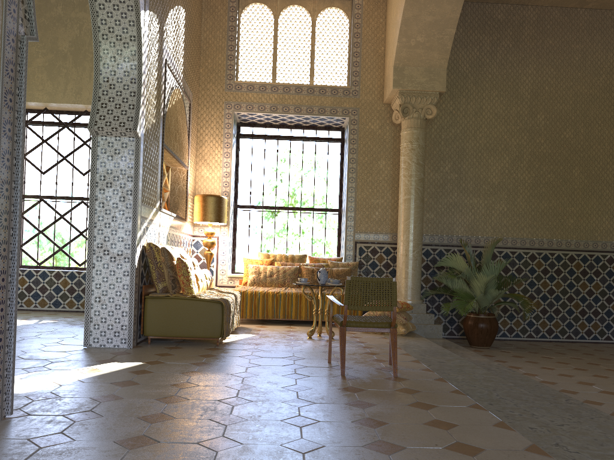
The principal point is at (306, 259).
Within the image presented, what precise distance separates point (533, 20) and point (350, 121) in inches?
207

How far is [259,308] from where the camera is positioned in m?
11.5

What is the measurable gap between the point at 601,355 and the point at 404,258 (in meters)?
4.58

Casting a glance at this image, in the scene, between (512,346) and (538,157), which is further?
(538,157)

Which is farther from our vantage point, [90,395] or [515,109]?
[515,109]

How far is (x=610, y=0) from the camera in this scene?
12.8 metres

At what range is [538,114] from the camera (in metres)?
13.2

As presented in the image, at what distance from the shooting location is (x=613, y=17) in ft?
43.6

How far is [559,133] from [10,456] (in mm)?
13486

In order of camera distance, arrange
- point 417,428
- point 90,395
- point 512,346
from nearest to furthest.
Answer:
point 417,428 → point 90,395 → point 512,346

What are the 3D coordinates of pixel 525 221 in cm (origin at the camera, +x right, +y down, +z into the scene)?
(541, -93, 1314)

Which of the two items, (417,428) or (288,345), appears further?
(288,345)

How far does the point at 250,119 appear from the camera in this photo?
13479mm

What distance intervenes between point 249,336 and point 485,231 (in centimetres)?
681

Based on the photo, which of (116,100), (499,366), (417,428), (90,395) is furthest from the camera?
(499,366)

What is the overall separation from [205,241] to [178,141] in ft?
7.80

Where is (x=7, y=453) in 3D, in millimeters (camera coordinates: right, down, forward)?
(-1986, 1285, 3521)

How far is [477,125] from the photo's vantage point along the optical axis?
43.0ft

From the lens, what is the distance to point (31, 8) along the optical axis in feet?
14.5

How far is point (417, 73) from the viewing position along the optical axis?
470 inches

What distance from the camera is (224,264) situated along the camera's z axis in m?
12.8

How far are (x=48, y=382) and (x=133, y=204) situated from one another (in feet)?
10.0

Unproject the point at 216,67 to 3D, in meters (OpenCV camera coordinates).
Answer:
(-2.20, -4.66, 12.85)
